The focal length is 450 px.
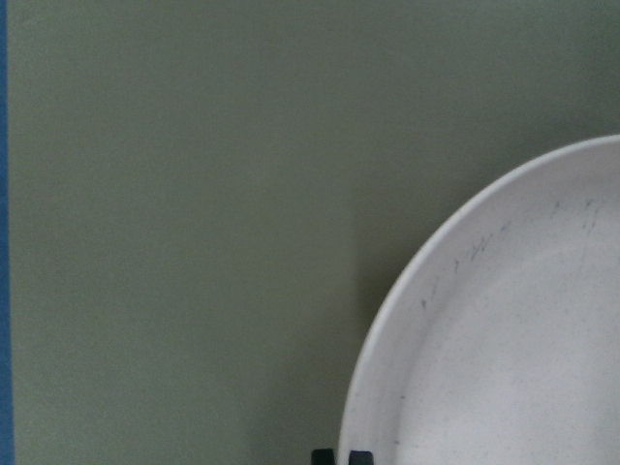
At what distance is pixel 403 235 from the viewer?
179mm

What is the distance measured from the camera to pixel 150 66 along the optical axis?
0.559 feet

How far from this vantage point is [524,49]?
179 millimetres

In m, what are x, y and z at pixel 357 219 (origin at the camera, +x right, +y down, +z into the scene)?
(0.019, -0.006, 0.178)

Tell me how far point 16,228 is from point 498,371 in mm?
193

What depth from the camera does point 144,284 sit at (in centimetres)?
17.4

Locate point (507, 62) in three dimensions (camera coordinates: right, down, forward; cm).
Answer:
(7.8, -6.8, 17.8)

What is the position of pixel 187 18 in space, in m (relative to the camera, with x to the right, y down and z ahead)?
(-0.047, -0.082, 0.171)

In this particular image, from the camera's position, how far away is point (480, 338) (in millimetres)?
174

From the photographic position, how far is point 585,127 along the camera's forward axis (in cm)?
18.1

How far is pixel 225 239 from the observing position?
175 millimetres

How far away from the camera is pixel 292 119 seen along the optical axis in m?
0.174

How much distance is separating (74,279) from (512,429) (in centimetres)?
18.0

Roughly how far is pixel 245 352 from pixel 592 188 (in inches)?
5.68

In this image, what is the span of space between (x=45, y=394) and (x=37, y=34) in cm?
13.7

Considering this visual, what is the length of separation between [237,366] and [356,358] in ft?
0.154

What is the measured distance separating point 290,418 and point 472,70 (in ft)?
0.511

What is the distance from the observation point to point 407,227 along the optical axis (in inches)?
7.06
